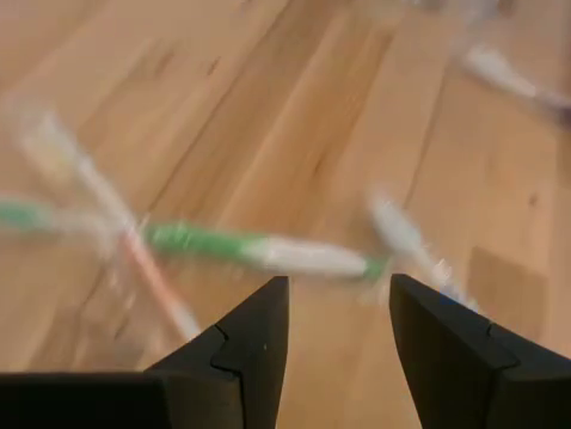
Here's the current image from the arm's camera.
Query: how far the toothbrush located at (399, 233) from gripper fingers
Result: Something like 9.8 centimetres.
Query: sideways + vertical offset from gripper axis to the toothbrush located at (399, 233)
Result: It's 3.7 centimetres right and 2.1 centimetres down.
